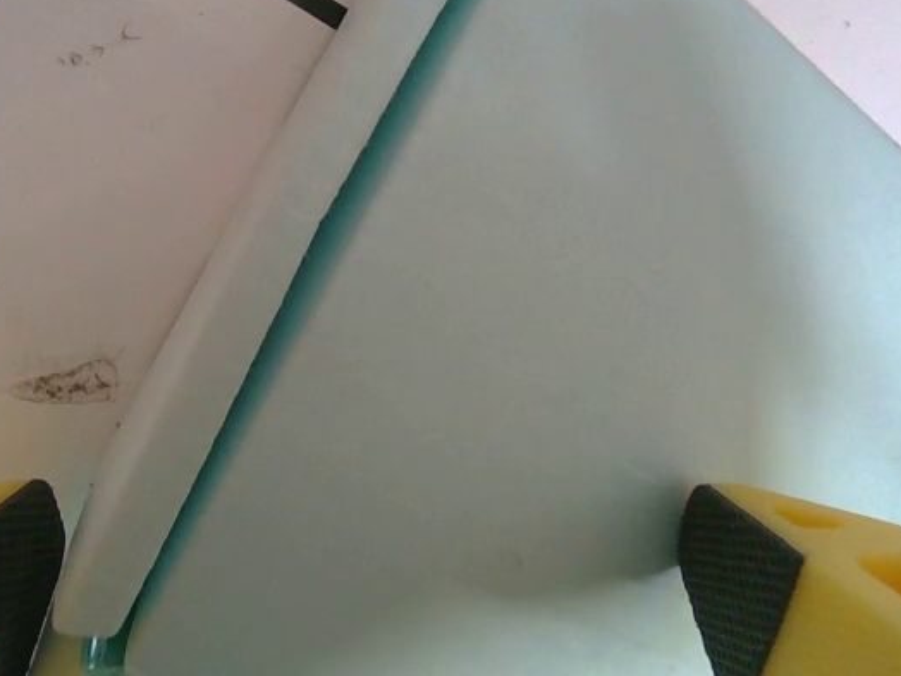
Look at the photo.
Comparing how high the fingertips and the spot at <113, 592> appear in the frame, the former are higher.
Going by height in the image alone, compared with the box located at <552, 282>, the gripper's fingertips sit lower.
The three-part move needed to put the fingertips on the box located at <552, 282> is 0.9 inches right, 1.3 inches up and 0.3 inches forward.
